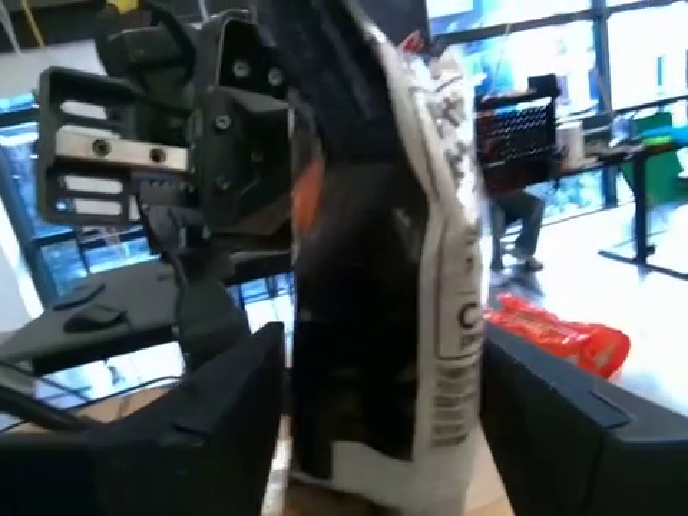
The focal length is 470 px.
Of the spot at [15, 217] and the spot at [548, 108], the one farther from the camera is the spot at [15, 217].
Of the spot at [601, 331] and the spot at [576, 146], the one farther from the camera is the spot at [576, 146].
Of the spot at [161, 290] and the spot at [202, 285], the one farther from the camera is the spot at [161, 290].
The estimated depth of the spot at [622, 347] from the camera is 393 mm.
